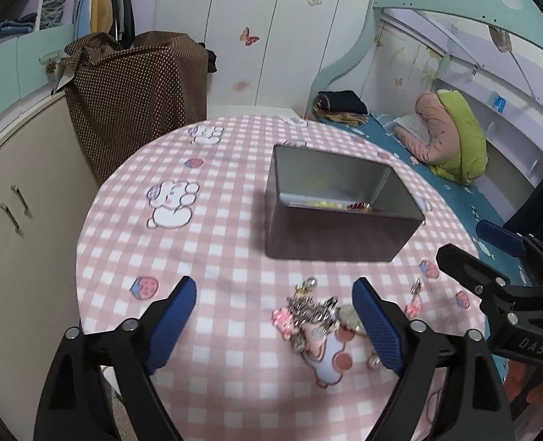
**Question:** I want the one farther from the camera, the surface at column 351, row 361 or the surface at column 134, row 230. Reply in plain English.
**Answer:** Of the surface at column 351, row 361 and the surface at column 134, row 230, the one with the larger depth is the surface at column 134, row 230.

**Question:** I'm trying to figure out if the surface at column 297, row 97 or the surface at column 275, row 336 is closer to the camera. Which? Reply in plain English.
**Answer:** From the camera's viewpoint, the closer of the surface at column 297, row 97 and the surface at column 275, row 336 is the surface at column 275, row 336.

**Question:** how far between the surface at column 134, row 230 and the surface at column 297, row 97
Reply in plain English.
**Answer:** The direct distance between the surface at column 134, row 230 and the surface at column 297, row 97 works out to 154.8 cm.

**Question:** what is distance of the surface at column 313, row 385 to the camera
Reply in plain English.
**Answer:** By my estimate, the surface at column 313, row 385 is 12.9 cm from the camera.

